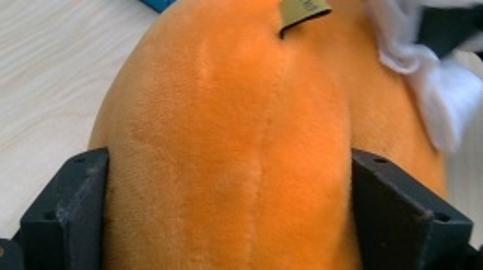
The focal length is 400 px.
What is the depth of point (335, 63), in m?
0.088
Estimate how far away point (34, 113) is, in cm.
20.4
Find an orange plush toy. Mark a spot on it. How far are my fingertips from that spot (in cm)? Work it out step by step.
Where the fingertips would meet: at (222, 176), depth ~ 11.4 cm
Orange plush toy: at (245, 106), depth ~ 8.1 cm
Forward = object depth - fingertip depth = 8.1 - 11.4 = -3.3 cm
Right of the fingertips ~ 0.2 cm
Down from the fingertips ~ -1.6 cm
Distance = sqrt(forward**2 + right**2 + down**2) = sqrt((-3.3)**2 + 0.2**2 + (-1.6)**2) = 3.7 cm
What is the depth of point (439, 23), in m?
0.104
